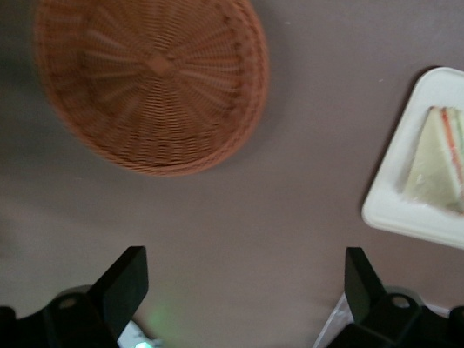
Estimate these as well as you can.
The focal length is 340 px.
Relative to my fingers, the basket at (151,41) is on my left.
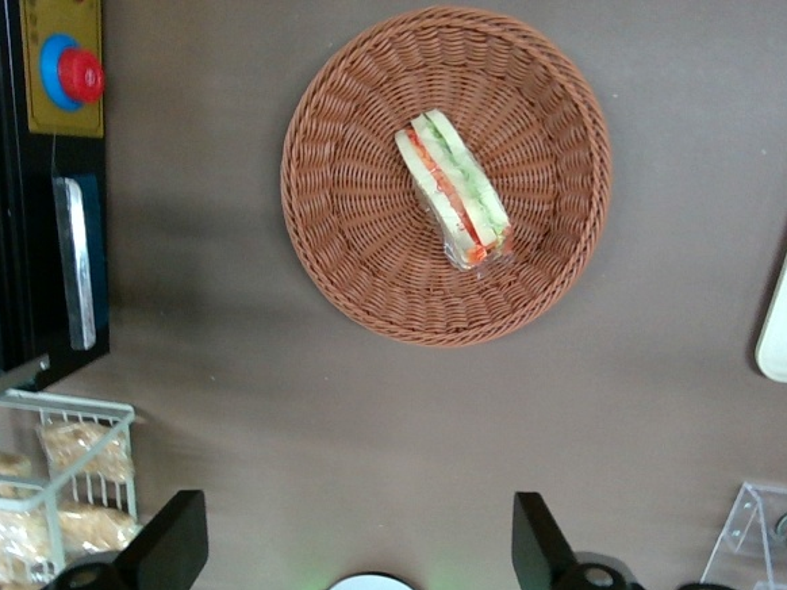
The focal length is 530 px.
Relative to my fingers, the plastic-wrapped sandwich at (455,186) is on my right.
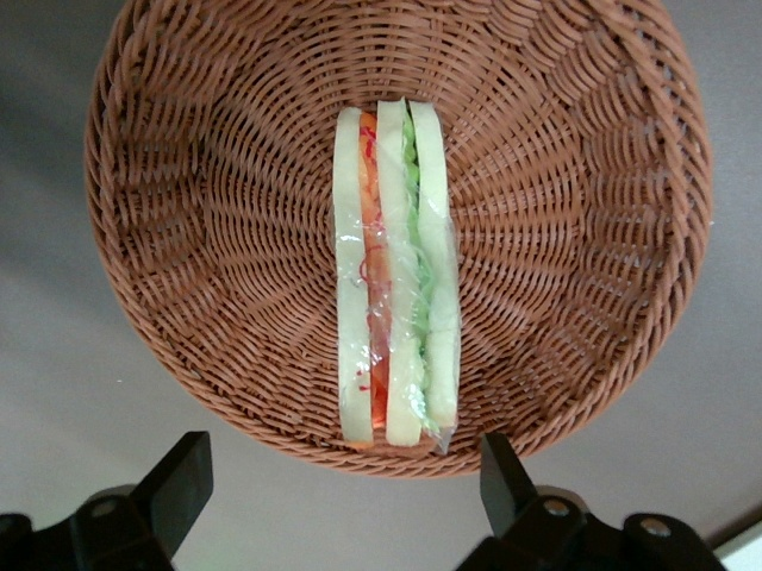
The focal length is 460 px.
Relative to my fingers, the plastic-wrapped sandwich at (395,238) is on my right.
